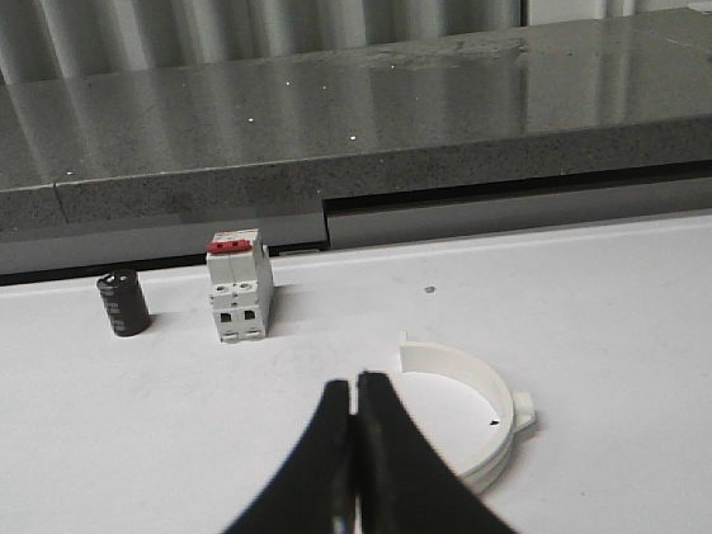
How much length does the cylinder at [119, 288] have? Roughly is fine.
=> I'd say 52mm.
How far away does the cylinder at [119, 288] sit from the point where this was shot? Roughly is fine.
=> Its depth is about 485mm.
